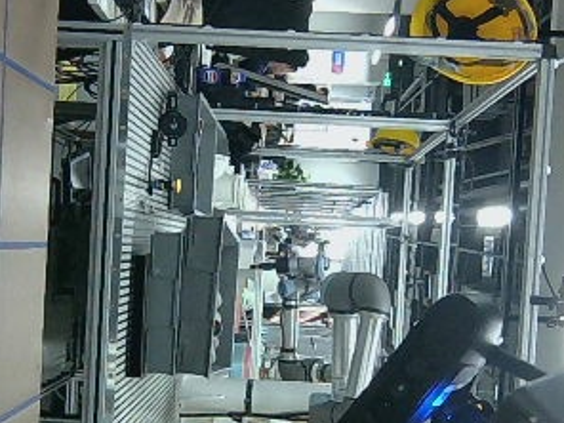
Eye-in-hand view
Operator: So how much further back is point <155, 227> than point <126, 244>, then, in m?
Robot: 0.35
Operator: Check: point <145, 181> nearer than 6 m to camera? (yes/no)
Robot: yes
Operator: Determine whether point <27, 282> is positioned farther from the camera than point <193, 361>. (yes/no)
Robot: no
Operator: Point <155, 227> to point <223, 284>, how far, in m?
Robot: 0.26
Operator: Depth of point <223, 284> from the viewer, in m?
Robot: 2.39
Operator: Point <193, 361> is how far from point <145, 181>, in m?
Robot: 0.48
Operator: Depth estimate for point <157, 368>, please. Answer in m.
Robot: 2.19
